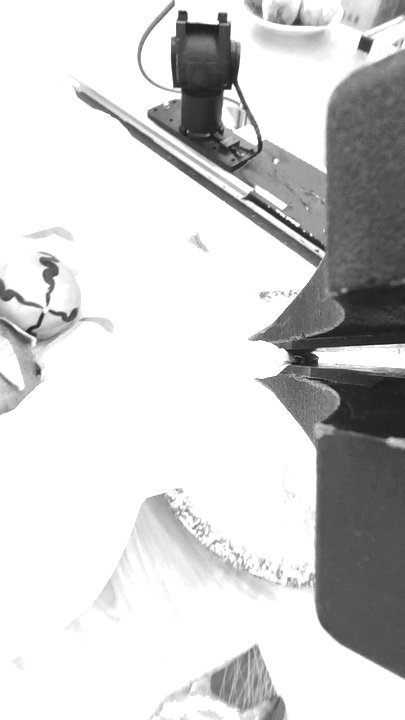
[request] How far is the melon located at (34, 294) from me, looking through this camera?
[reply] Approximately 12.4 inches
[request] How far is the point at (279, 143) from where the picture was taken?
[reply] Approximately 22.2 inches
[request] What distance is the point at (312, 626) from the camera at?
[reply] Approximately 10.3 inches
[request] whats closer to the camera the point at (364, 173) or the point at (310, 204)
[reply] The point at (364, 173)
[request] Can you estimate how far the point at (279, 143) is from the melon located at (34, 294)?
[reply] Approximately 17.9 inches
